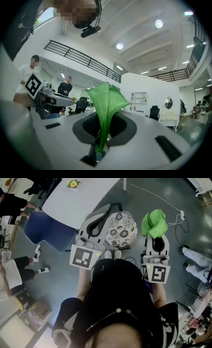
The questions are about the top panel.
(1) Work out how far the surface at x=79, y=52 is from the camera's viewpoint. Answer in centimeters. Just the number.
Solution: 257.1
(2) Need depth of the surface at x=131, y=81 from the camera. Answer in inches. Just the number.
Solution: 132.5
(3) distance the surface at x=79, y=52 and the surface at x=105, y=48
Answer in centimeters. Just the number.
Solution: 247.1
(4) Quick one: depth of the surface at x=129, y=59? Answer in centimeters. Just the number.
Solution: 516.1
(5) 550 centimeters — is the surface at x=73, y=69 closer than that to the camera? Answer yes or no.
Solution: yes
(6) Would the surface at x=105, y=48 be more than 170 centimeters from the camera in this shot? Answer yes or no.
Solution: yes
